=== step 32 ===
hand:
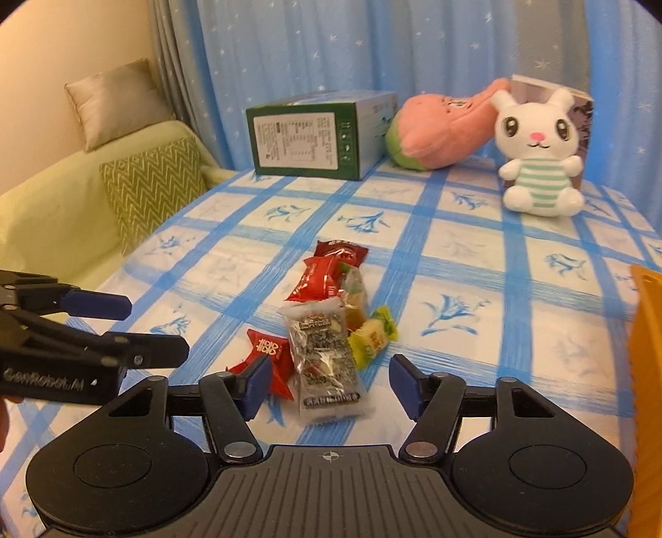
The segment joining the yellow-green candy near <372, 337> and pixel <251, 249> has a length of 19.7 centimetres.
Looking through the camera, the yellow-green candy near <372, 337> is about 21.7 centimetres away.
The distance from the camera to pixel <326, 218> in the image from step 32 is 38.5 centimetres.
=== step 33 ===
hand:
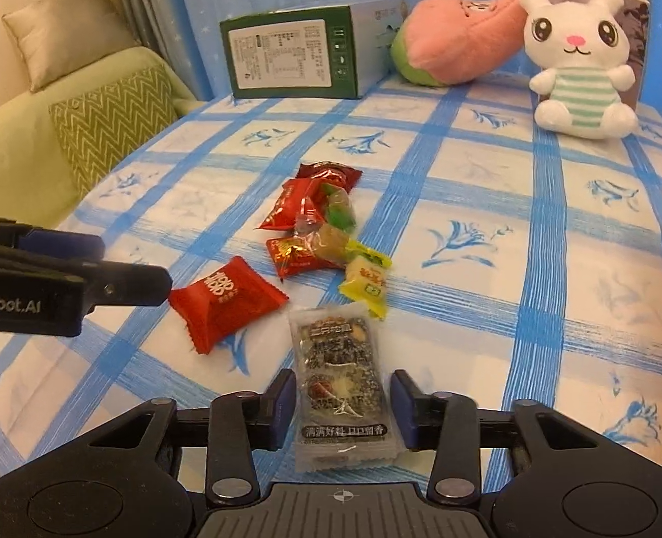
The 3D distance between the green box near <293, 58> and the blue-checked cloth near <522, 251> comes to 38.9 centimetres.
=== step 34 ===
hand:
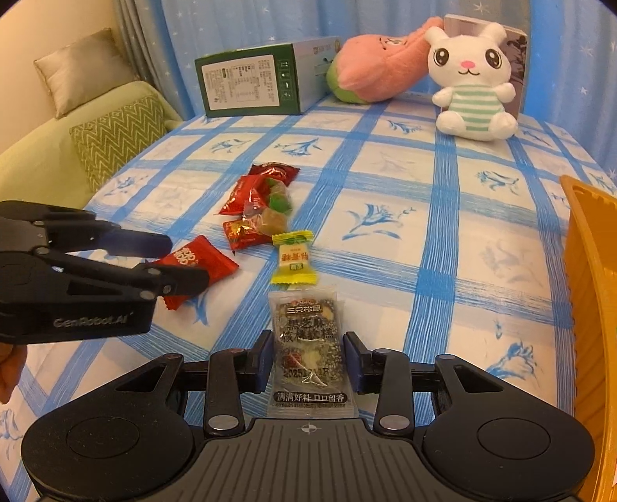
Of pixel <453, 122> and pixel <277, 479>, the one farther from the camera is pixel <453, 122>.
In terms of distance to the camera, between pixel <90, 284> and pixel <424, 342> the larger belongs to pixel <424, 342>.
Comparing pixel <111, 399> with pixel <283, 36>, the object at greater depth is pixel <283, 36>.
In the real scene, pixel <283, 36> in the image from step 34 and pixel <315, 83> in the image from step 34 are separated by 41.4 centimetres, point to point.
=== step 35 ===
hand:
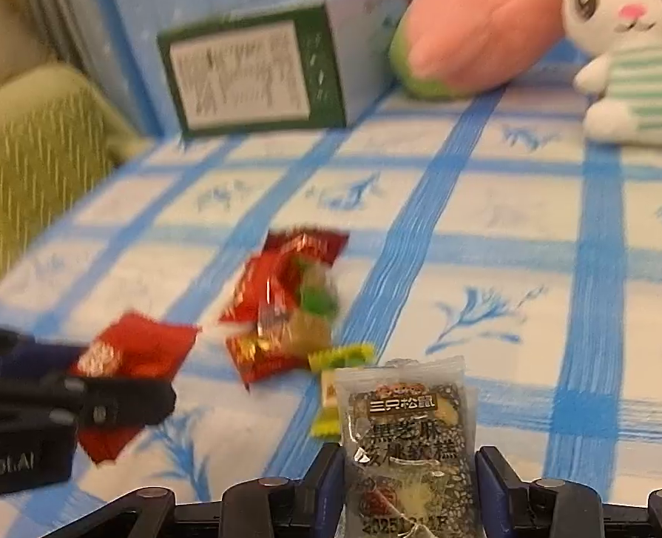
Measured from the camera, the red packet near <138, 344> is 20.3 centimetres away.
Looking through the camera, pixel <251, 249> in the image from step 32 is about 35.1 centimetres away.
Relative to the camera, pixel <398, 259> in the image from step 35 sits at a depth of 33.4 centimetres.
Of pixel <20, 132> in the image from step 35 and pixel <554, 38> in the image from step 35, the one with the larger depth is pixel <20, 132> in the image from step 35.
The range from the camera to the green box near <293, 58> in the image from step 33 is 45.3 centimetres.
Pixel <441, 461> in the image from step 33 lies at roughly 6.4 centimetres from the camera.
